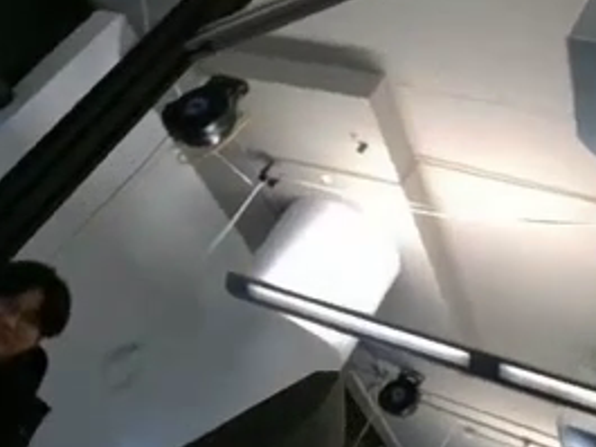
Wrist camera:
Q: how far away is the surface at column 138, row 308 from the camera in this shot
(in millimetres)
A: About 3594 mm
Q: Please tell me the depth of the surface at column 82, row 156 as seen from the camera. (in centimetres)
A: About 64.7 cm
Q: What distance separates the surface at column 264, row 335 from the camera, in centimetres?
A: About 406.6 cm
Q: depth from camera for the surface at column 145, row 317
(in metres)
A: About 3.617 m
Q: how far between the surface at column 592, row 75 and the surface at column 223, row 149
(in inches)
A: About 91.9 in
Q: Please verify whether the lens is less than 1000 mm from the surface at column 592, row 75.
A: No
